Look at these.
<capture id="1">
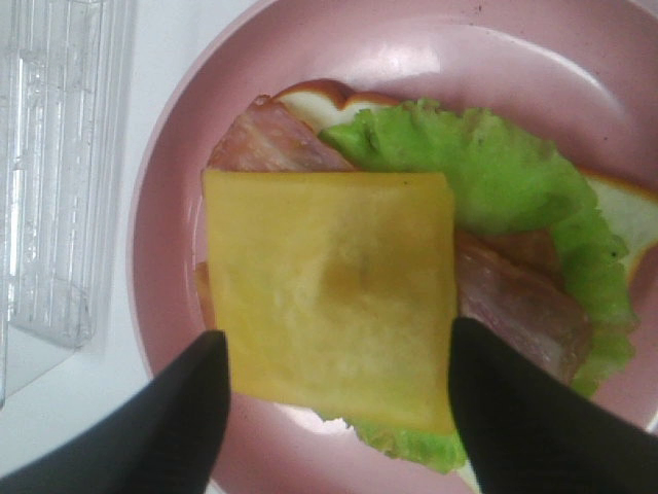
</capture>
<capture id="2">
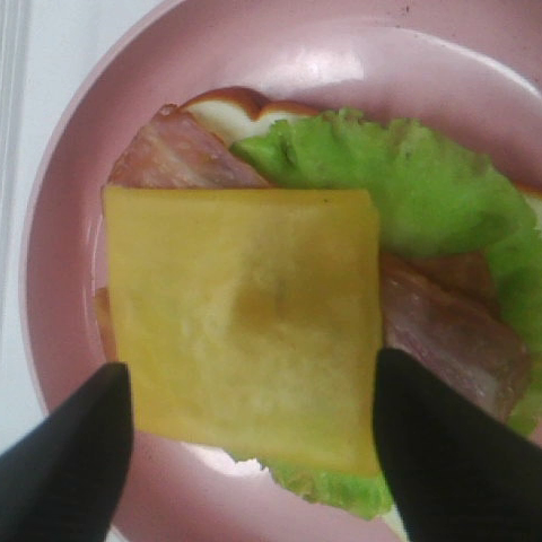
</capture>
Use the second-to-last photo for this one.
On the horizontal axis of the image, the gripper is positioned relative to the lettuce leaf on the left.
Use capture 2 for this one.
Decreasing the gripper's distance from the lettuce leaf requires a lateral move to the right.
